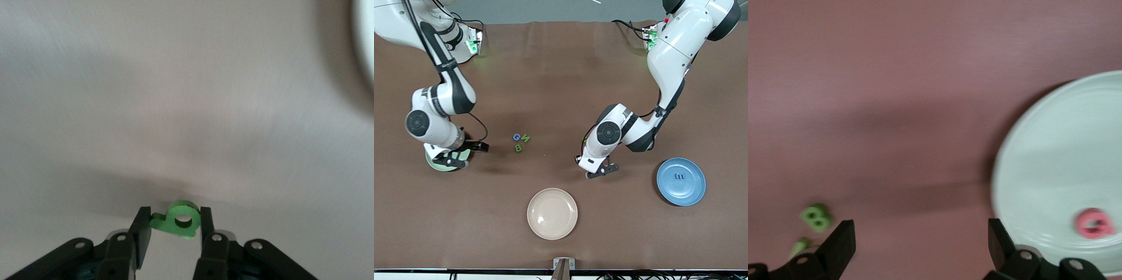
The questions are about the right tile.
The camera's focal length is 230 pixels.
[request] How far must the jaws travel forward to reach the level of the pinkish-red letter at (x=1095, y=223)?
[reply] 62 millimeters
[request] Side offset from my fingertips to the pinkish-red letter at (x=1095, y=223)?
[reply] Right: 176 millimeters
